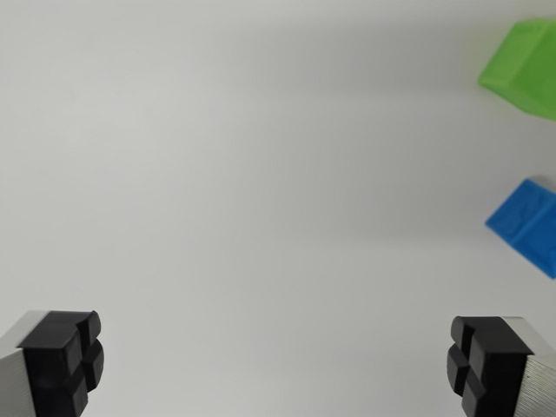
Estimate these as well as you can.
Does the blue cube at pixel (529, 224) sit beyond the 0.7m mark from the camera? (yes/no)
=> no
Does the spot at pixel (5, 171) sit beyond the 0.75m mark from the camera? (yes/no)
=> no
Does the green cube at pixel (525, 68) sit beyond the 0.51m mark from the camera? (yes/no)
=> no
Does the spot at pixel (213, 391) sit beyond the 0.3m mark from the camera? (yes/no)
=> yes
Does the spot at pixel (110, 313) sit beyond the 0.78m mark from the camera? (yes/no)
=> no
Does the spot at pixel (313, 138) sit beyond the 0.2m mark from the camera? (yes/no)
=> yes
